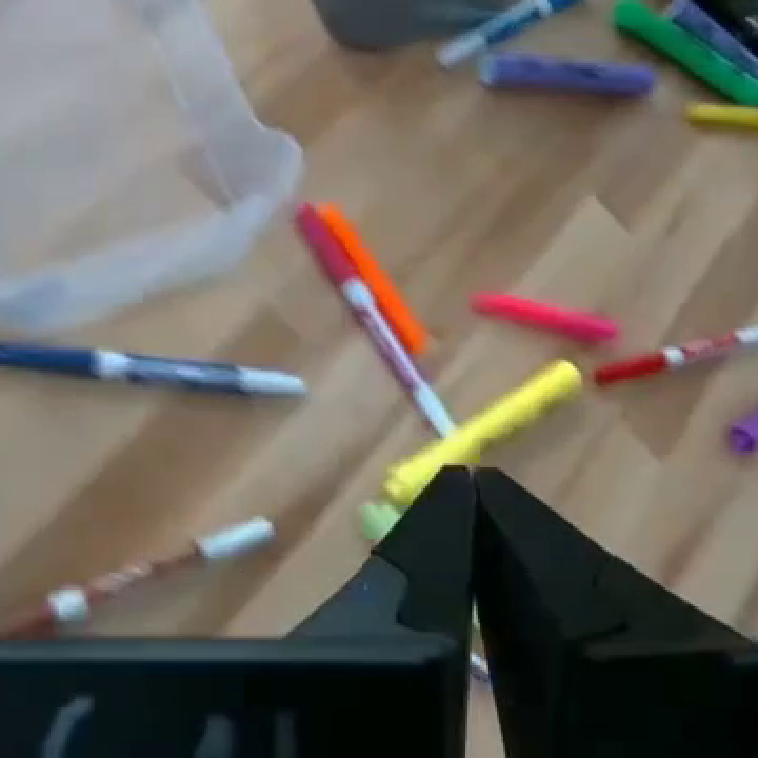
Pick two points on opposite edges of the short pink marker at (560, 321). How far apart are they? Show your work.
True size ≈ 8.6 cm
Opposite edges: (472, 299), (615, 335)
Apparent size = sqrt((615 - 472)^2 + (335 - 299)^2) = 147 px
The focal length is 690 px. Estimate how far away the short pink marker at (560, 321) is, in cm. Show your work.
Depth = focal length * true size / apparent size = 690 * 8.6 / 147 = 40.4 cm
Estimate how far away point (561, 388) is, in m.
0.360
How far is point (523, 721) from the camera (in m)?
0.076
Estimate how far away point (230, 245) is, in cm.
33.0
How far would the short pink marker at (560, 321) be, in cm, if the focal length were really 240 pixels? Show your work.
Depth = focal length * true size / apparent size = 240 * 8.6 / 147 = 14.0 cm
